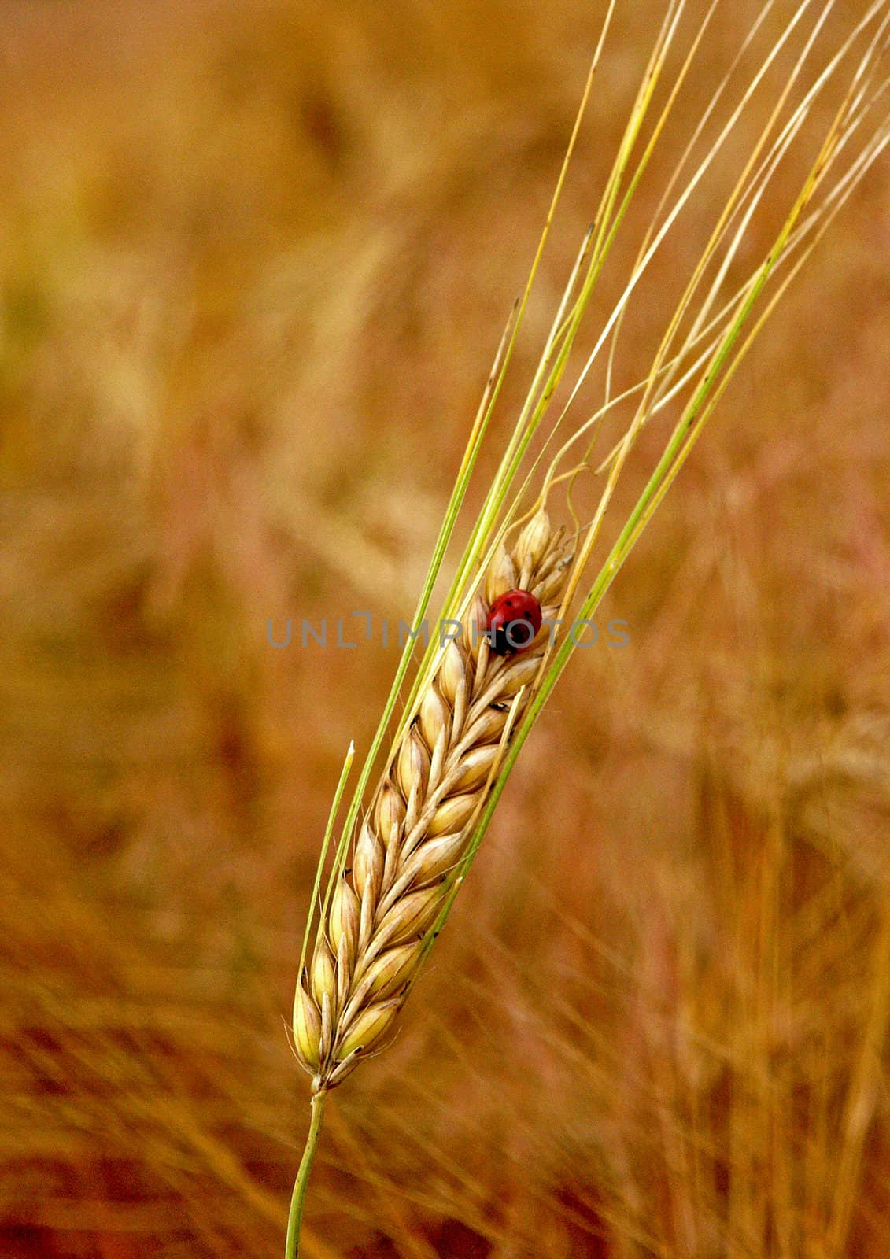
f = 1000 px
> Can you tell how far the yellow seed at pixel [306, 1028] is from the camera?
It's 10.1 cm away.
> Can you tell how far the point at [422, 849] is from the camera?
It's 10.1 cm away.
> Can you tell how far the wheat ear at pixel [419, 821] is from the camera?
It's 10.2 cm away.
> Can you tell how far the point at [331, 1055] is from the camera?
It's 10.0 cm away.
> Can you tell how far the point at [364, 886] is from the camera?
It's 10.4 cm away.
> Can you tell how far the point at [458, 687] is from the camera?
It's 10.2 cm away.
